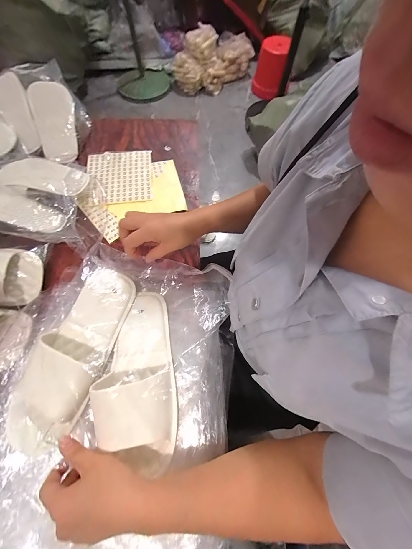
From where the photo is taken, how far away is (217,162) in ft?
4.944

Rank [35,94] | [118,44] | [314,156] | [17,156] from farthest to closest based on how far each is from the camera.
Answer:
1. [118,44]
2. [35,94]
3. [17,156]
4. [314,156]

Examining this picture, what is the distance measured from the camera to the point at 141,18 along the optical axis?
1739 mm

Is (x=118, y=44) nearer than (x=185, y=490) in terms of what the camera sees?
No

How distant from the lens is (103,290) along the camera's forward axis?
14.44 inches

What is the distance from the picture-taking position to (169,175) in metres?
0.552

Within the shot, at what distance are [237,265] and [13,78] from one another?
78.2cm

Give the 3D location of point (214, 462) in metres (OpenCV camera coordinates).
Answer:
(0.012, 0.245, 0.285)

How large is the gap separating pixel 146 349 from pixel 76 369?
0.323 feet

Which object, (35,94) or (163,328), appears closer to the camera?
(163,328)

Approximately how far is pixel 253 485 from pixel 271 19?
2.747 meters

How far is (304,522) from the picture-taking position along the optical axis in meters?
0.237

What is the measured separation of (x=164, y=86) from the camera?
1840mm

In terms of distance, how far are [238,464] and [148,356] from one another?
0.188 m

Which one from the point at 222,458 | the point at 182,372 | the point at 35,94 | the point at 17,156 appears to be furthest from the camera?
the point at 35,94

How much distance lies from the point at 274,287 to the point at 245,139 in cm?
173.7

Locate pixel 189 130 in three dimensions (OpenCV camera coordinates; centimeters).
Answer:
(-4.7, -41.4, 63.1)

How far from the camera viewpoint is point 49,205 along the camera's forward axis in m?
0.427

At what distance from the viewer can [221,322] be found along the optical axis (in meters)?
0.344

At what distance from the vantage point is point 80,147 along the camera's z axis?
569 millimetres

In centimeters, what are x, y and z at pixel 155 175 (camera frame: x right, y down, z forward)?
(-12.5, -24.4, 54.5)

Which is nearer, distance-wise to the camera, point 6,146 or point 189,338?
point 189,338

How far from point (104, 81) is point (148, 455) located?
249.0cm
